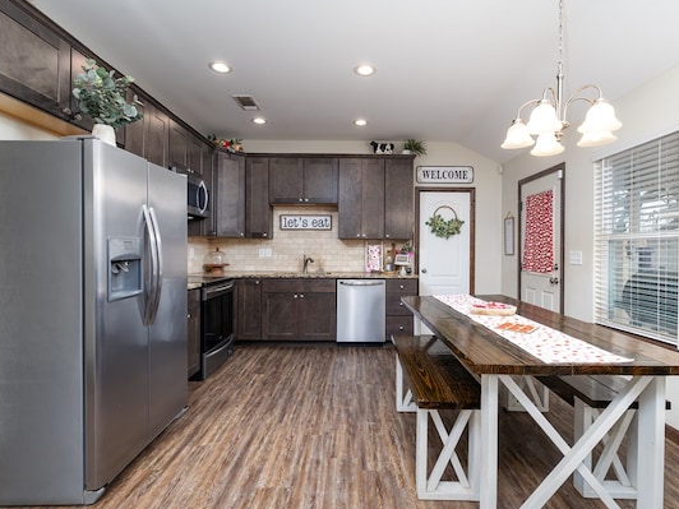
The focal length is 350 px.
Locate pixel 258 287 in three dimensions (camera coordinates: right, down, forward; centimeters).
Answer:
(-97, 40, 429)

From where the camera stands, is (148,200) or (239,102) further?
(239,102)

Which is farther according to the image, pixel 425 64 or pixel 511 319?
pixel 425 64

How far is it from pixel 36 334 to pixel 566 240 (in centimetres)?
389

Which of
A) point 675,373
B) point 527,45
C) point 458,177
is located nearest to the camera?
point 675,373

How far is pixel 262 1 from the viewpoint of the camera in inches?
81.4

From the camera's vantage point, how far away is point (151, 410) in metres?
2.12

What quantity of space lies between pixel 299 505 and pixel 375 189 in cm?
353

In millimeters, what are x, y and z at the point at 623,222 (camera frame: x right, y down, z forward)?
(2170, -245, 2547)

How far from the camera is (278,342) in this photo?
4356mm

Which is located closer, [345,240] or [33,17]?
[33,17]

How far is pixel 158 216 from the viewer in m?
2.15

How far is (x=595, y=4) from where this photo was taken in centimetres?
191

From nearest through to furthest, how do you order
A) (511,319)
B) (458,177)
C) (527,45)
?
(511,319)
(527,45)
(458,177)

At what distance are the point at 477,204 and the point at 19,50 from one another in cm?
458

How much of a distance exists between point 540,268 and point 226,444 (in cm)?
337

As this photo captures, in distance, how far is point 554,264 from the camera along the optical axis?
134 inches

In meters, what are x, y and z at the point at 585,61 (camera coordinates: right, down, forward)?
(1.73, -1.36, 2.34)

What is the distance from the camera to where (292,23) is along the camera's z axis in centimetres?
226

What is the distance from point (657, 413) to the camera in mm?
1314

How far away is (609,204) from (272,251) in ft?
12.3

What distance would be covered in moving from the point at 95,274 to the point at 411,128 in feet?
11.7

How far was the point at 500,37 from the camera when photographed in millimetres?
2297
